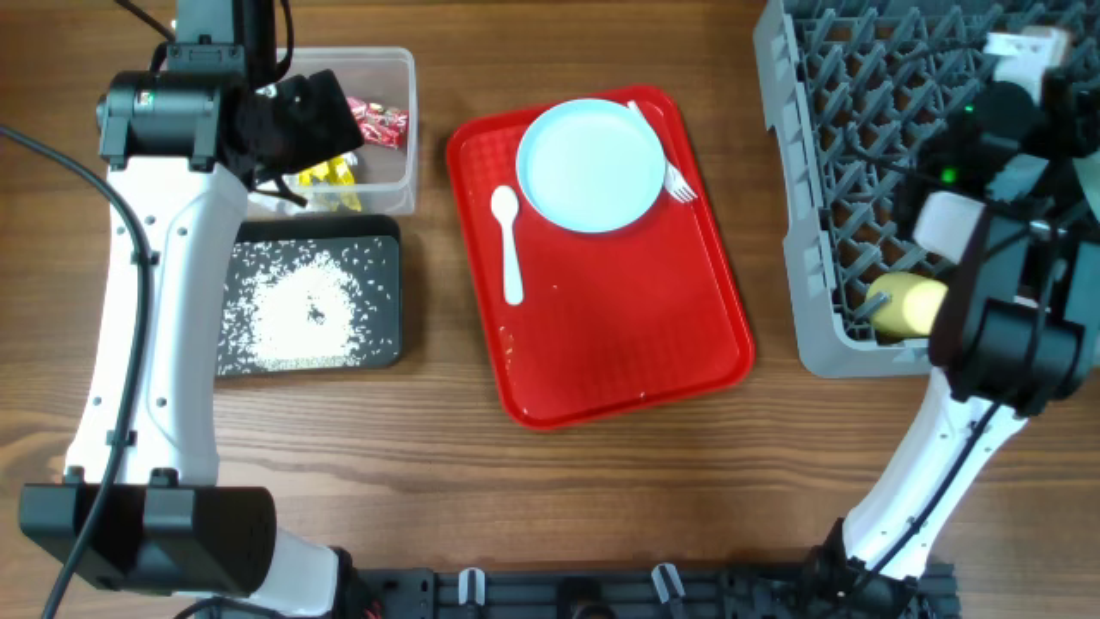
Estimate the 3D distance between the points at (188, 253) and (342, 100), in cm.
26.3
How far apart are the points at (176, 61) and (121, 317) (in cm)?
18.1
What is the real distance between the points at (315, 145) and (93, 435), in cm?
30.5
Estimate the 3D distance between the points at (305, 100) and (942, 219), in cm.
56.9
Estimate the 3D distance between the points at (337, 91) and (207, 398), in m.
0.311
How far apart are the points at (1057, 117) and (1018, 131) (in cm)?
9.7
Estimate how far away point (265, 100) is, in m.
0.493
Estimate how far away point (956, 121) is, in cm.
75.1
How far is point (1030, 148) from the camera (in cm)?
80.6
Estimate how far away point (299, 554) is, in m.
0.615
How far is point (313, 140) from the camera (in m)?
0.630
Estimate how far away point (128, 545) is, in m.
0.444
